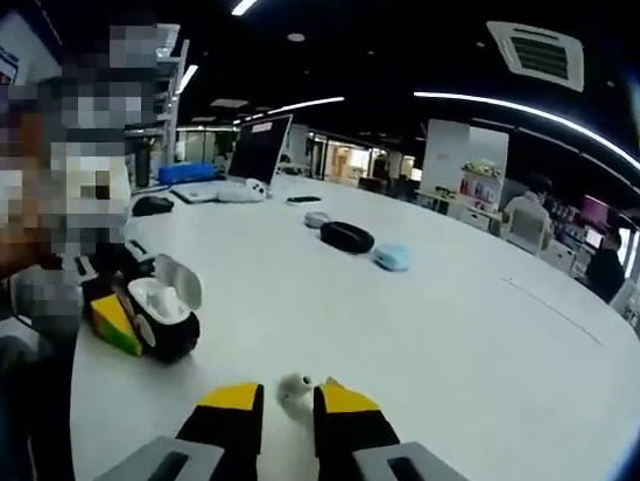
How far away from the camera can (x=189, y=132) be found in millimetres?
5165

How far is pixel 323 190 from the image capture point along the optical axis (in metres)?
1.029

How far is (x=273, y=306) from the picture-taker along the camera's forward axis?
205mm

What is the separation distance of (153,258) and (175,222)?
0.266 metres

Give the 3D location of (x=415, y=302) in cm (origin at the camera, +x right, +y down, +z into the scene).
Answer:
(10.4, 6.4, 24.5)

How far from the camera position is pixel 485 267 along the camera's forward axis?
0.405 meters

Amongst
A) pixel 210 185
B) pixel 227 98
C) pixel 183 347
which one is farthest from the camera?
pixel 227 98

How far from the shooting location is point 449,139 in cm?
417.0

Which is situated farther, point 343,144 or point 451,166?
point 343,144

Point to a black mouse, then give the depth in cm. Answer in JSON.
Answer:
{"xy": [150, 204], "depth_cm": 43.6}

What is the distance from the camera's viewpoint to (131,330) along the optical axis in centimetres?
11.3

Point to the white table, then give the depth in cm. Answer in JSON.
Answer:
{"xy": [419, 358], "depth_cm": 16.3}

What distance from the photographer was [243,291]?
0.219 meters

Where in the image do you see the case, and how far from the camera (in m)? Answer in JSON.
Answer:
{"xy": [162, 302], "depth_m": 0.113}

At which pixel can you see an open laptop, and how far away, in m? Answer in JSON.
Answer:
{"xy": [255, 151], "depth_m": 0.781}

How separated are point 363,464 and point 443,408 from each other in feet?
0.354

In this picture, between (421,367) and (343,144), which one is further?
(343,144)

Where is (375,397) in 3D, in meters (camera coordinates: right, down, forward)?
(0.037, 0.094, 0.126)

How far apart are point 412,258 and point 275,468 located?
0.355 meters

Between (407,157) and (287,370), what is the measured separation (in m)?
6.011

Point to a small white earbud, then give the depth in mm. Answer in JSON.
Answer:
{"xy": [296, 394], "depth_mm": 115}

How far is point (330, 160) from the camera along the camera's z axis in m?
5.644
